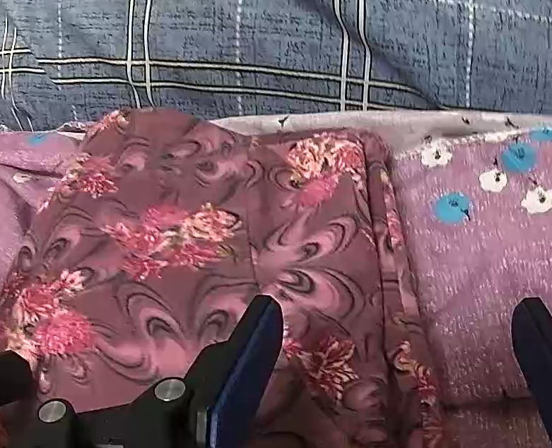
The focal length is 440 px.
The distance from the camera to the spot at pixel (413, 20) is 8.9 inches.
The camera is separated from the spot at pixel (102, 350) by 6.1 inches.
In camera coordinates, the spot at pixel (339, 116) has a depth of 10.7 inches.
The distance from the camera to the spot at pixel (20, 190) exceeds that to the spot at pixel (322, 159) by 2.0 inches.
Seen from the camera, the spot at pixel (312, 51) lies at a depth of 10.1 inches.
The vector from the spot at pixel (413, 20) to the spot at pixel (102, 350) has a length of 9.3 inches.
